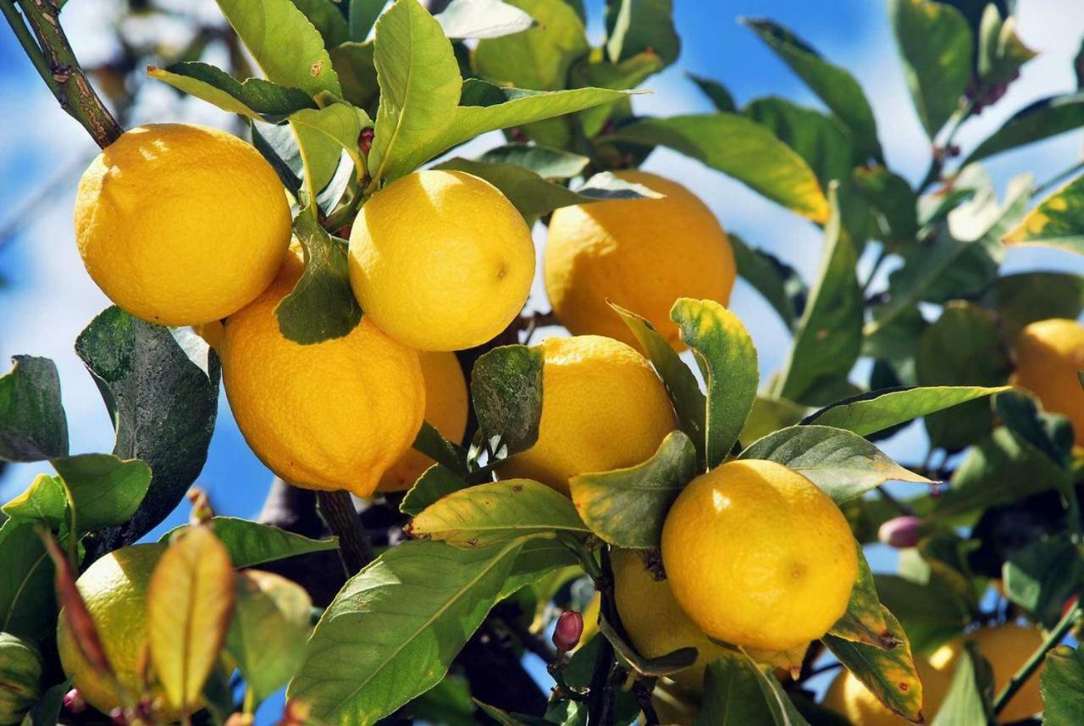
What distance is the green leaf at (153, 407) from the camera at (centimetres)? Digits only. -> 61.6
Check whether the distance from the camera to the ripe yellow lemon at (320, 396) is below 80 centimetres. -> yes
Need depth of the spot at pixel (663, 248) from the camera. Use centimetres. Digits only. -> 71.2
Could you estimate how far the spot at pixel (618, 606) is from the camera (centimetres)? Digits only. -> 61.3
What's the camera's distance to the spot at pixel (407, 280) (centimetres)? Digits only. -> 55.9
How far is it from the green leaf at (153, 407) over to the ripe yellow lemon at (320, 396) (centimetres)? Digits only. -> 7.7
